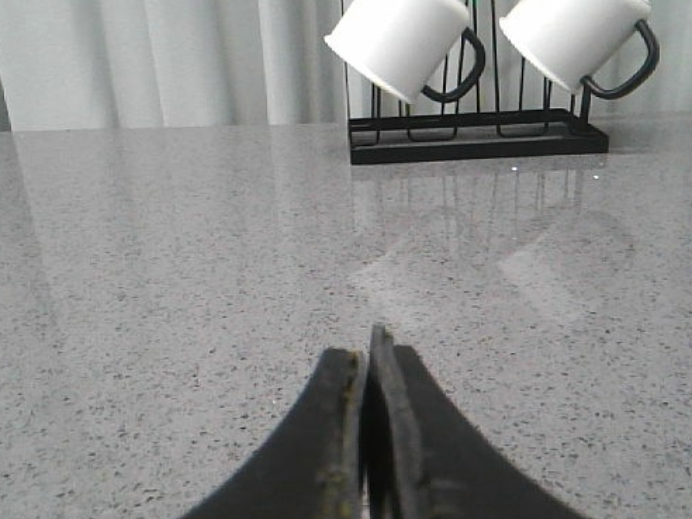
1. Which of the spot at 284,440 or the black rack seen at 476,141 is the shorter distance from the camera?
That would be the spot at 284,440.
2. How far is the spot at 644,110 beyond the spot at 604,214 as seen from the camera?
I'd say 12.2 in.
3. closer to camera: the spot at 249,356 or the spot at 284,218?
It's the spot at 249,356.
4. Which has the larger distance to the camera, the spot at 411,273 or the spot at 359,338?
The spot at 411,273 is more distant.
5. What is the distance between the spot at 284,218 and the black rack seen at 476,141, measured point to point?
10.1 in
